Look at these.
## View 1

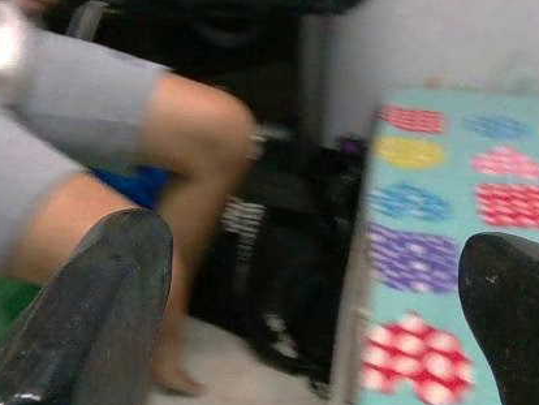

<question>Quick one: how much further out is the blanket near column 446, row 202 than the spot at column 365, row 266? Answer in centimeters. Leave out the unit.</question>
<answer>12.2</answer>
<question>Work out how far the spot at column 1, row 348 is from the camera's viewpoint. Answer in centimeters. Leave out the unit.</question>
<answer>6.2</answer>
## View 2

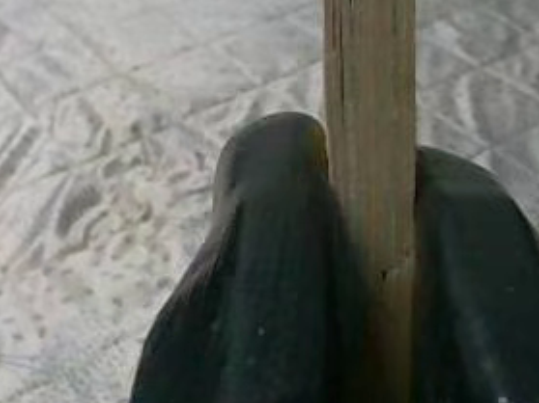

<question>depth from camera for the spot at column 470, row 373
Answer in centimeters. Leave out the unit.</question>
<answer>6.4</answer>
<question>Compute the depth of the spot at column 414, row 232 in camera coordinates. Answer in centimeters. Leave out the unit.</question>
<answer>8.0</answer>
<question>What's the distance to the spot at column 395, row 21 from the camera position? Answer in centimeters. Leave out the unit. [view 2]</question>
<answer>7.9</answer>
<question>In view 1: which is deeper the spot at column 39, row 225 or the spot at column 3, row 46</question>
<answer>spot at column 3, row 46</answer>
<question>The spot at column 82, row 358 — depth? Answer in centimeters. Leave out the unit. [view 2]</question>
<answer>52.6</answer>
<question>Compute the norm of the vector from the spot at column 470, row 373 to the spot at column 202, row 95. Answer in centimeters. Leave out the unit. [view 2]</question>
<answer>68.7</answer>
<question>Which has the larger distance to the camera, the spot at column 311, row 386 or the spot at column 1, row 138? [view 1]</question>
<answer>spot at column 311, row 386</answer>
